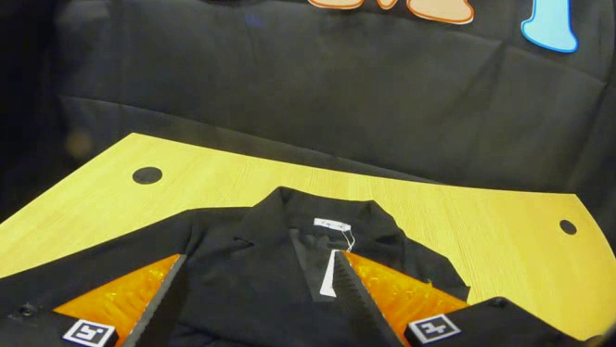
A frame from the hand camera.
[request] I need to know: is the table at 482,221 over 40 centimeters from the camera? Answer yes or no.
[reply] Yes
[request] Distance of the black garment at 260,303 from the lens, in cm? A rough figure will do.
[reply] 30 centimeters
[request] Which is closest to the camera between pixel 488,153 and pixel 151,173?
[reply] Pixel 151,173
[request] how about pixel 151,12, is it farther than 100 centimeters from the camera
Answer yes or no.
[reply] No
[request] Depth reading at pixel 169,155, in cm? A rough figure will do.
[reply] 55 centimeters
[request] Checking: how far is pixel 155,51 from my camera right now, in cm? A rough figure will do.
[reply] 65 centimeters
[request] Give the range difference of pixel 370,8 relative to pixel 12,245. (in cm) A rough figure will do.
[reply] 27 centimeters
